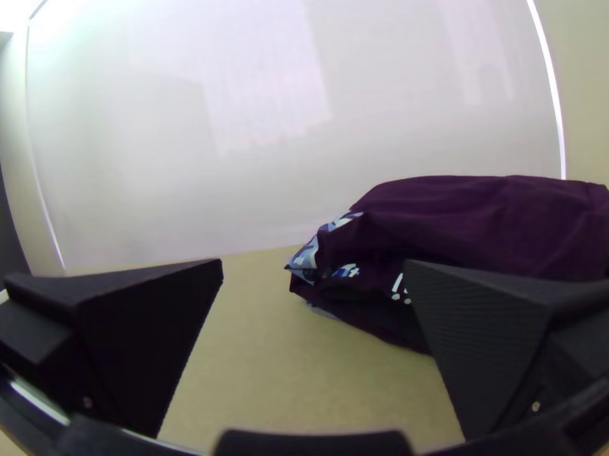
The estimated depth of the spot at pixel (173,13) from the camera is 57.5 centimeters.
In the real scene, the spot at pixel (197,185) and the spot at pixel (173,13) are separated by 49.5 centimeters, point to point.
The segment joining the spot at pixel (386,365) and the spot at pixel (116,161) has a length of 88.7 centimeters.
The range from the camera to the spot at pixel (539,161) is 54.9 centimeters.
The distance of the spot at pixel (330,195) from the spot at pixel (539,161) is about 55.7 centimeters.
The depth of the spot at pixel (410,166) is 61.7 centimeters.
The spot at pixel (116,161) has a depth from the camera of 74.5 centimeters.
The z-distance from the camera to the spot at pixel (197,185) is 71.9 centimeters.
